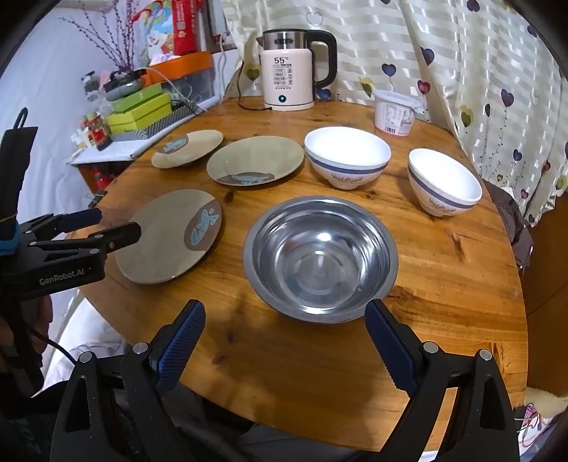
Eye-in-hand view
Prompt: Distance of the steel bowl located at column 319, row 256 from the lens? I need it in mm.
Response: About 215 mm.

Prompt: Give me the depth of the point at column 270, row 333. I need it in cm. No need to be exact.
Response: Maybe 17 cm.

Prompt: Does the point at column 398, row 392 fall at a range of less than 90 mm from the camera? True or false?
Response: False

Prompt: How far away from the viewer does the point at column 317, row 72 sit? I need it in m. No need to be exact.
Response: It's 0.49 m away.

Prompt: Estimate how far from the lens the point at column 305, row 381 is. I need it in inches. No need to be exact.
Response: The depth is 6 in.

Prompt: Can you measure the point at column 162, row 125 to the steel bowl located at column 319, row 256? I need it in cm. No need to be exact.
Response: My estimate is 63 cm.

